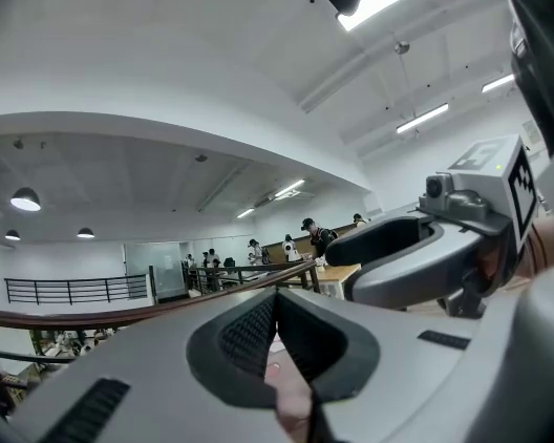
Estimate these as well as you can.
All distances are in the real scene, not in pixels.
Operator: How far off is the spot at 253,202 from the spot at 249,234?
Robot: 136 cm
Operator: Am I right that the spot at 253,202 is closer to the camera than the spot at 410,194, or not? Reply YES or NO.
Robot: NO
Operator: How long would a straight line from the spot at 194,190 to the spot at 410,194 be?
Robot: 579 cm
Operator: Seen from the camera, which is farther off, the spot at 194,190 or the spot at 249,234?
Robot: The spot at 249,234
